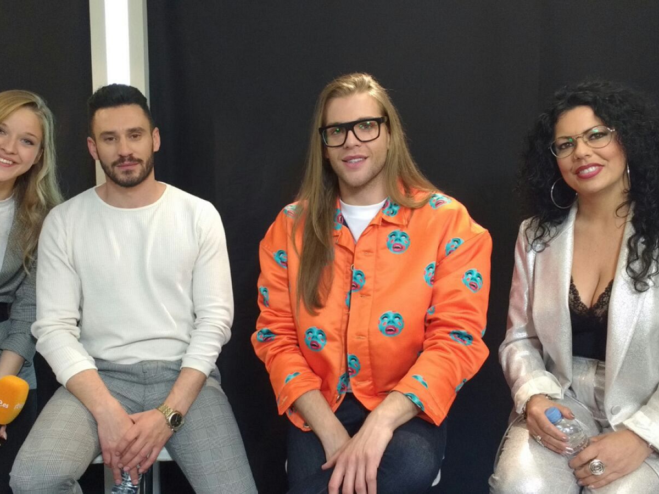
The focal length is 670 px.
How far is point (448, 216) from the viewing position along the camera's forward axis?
2.04 meters

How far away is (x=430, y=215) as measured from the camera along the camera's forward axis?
2054 mm

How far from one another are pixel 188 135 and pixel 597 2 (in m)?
1.63

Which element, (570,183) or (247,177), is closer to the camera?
(570,183)

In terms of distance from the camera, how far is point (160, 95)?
2633mm

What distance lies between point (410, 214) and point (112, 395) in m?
1.09

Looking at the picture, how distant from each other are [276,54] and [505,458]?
166 centimetres

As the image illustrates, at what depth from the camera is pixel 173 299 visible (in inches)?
87.2

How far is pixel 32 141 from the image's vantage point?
91.6 inches

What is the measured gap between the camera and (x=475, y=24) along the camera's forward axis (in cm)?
256

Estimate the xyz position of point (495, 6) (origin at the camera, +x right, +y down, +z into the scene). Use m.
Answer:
(0.62, -0.90, 2.54)

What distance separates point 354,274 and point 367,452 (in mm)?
526

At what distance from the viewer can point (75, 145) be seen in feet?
8.75

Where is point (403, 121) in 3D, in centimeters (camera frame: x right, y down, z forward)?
(28, -49, 260)

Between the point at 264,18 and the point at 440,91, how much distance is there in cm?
73

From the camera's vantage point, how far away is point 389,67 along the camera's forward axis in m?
2.58

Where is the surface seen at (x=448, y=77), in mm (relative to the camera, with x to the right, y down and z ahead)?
(453, -646, 2579)

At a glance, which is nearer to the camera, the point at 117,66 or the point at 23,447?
the point at 23,447

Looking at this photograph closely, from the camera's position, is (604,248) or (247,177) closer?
(604,248)

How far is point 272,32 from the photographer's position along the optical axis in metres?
2.59

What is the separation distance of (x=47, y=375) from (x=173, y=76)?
51.7 inches
